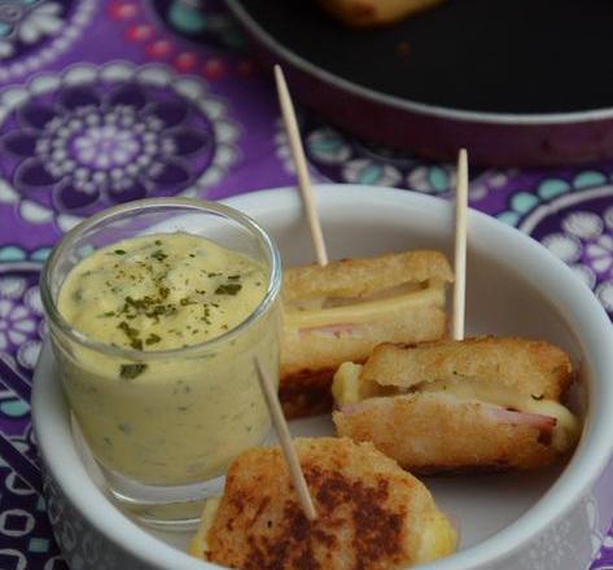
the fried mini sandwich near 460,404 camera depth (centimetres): 47.0
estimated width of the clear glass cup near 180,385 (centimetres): 5.2
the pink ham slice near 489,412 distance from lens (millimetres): 470
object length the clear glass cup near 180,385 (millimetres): 77
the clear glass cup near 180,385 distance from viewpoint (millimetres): 445
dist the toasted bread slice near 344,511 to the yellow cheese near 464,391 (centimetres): 4.9
